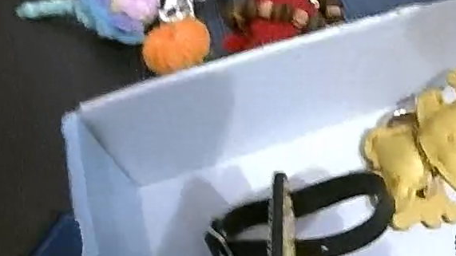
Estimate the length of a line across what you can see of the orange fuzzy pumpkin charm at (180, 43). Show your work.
Physical span ~ 3.5 cm
Endpoints: (142, 53), (209, 36)
Apparent span = sqrt((209 - 142)**2 + (53 - 36)**2) = 69 px
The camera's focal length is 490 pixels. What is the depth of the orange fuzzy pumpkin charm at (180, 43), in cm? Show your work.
Distance = focal length * physical span / apparent span = 490 * 3.5 / 69 = 24.9 cm
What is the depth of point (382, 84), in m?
0.218
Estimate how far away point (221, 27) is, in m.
0.273
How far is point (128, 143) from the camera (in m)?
0.189
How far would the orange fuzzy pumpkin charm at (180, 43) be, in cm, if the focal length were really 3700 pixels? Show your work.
Distance = focal length * physical span / apparent span = 3700 * 3.5 / 69 = 187.7 cm
